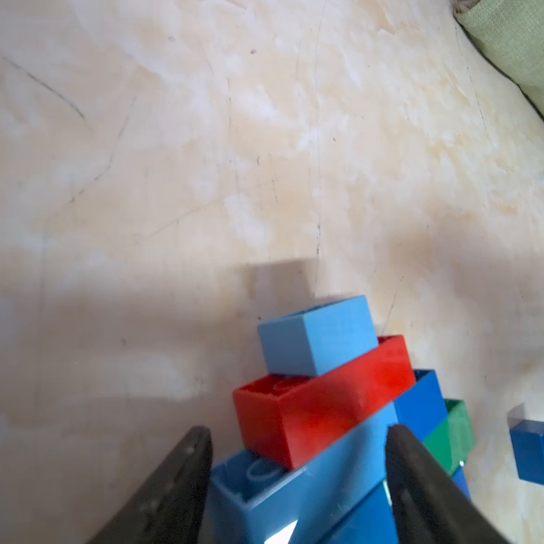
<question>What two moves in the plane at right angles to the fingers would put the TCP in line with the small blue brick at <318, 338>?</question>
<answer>Slide 0.3 in right and 0.9 in up.</answer>
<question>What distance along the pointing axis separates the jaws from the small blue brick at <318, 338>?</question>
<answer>That'd be 0.7 in.</answer>
